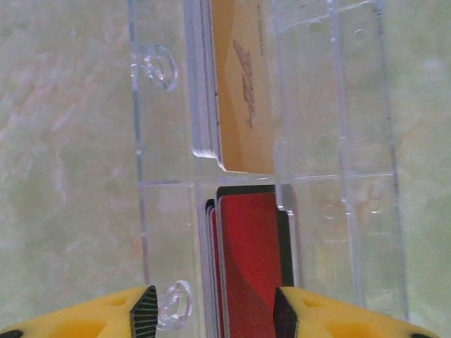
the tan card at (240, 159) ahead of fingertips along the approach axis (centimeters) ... 3
